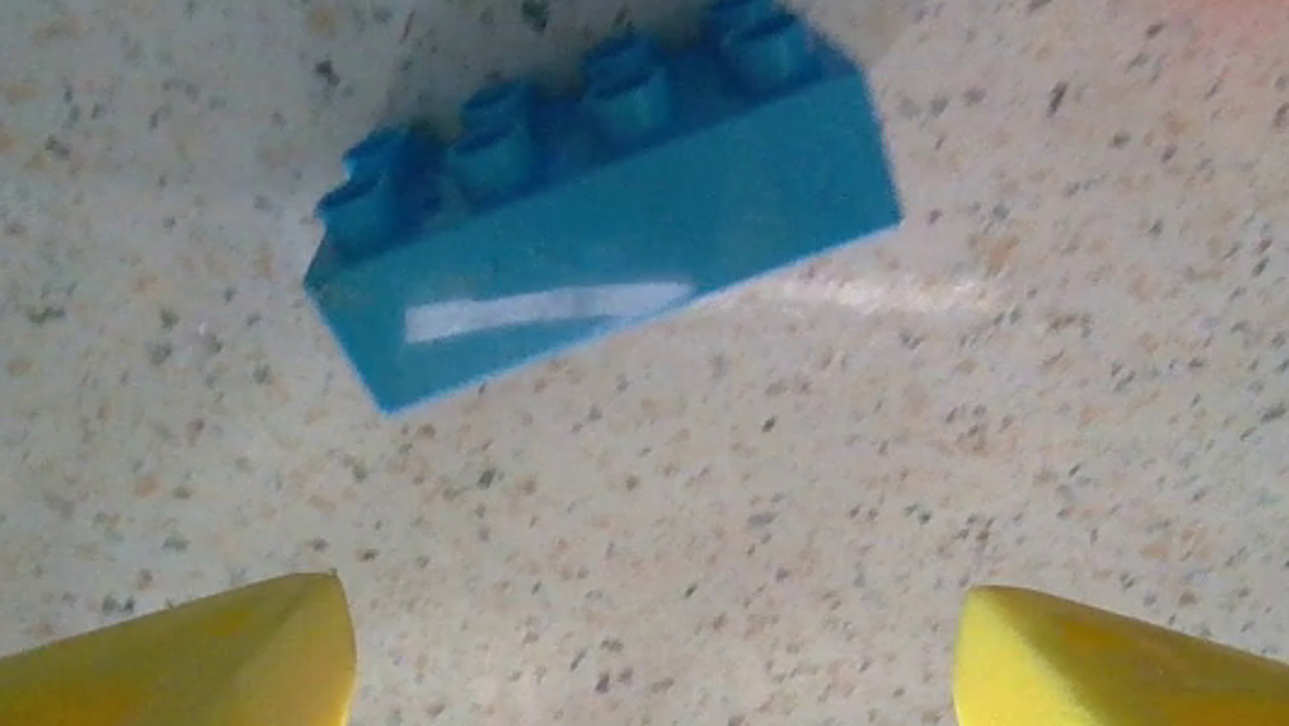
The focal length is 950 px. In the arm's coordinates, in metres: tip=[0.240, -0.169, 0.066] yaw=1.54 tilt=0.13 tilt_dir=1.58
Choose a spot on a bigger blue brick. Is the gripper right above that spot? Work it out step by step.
Bigger blue brick: at (717, 163)
Spot straight below the gripper: (603, 343)
Offset right in the picture ≈ 0.010 m
Offset up in the picture ≈ 0.039 m
Picture right, in the arm's axes = (cos(yaw), sin(yaw)) = (cos(1.54), sin(1.54)) = (0.031, 1.000)
Picture up, in the arm's axes = (-sin(yaw), cos(yaw)) = (-1.000, 0.031)
Move = offset right × picture right + offset up × picture up = 0.010 × (0.031, 1.000) + 0.039 × (-1.000, 0.031) = (-0.039, 0.011) m
New position = tip + move = (0.240, -0.169) + (-0.039, 0.011) = (0.201, -0.158) m
Length of the move = √((-0.039)² + 0.011²) = 0.041 m
Lined up (within 0.02 m)? 0.041 ≥ 0.02, so no
